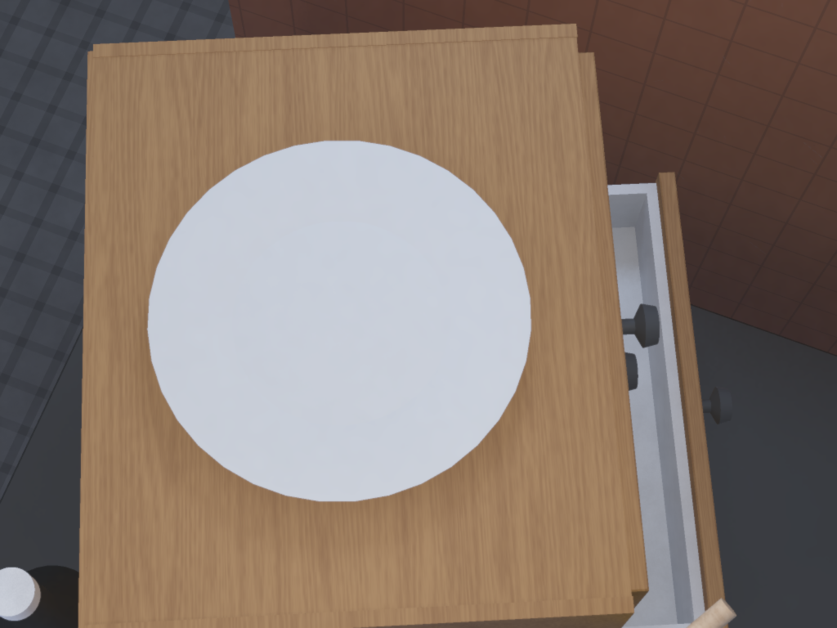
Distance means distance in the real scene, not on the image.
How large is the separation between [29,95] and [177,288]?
4.111ft

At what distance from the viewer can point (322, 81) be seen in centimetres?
100.0

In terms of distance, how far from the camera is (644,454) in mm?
1214

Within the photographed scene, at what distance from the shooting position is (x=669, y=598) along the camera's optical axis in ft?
3.86

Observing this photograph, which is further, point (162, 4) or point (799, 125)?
point (162, 4)

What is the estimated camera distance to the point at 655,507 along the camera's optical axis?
3.939 feet

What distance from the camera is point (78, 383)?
1340mm

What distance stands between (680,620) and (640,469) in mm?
117

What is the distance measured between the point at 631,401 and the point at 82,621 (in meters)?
0.50

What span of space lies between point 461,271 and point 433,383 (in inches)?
2.78

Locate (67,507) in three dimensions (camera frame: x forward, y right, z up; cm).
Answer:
(130.5, -28.5, -15.7)

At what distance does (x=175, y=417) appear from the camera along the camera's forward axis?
926 mm

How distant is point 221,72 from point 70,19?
1.22 m

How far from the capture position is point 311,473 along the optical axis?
0.90 m

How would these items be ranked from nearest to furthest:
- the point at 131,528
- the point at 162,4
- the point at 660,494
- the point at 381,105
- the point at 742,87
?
the point at 131,528 → the point at 381,105 → the point at 660,494 → the point at 742,87 → the point at 162,4

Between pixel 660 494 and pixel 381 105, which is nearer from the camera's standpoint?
pixel 381 105

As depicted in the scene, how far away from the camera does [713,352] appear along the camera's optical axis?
1.35 metres

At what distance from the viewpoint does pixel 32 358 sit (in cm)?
198.3

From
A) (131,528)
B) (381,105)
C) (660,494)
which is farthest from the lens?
(660,494)

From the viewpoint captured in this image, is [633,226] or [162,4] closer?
[633,226]

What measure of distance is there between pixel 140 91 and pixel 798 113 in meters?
0.56

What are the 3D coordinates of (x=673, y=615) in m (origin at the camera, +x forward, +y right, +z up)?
(1.174, 0.186, -0.220)

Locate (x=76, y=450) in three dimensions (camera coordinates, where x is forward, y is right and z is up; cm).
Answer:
(132.1, -28.1, -11.3)
